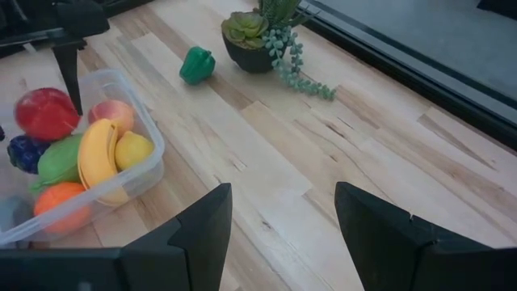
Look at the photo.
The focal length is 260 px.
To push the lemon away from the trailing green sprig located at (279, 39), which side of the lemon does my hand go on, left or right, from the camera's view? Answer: right
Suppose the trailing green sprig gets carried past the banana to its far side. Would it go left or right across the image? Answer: left
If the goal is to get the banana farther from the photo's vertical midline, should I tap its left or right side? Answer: right
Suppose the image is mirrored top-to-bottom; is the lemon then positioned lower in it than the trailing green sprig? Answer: no
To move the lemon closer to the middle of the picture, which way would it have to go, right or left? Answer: right
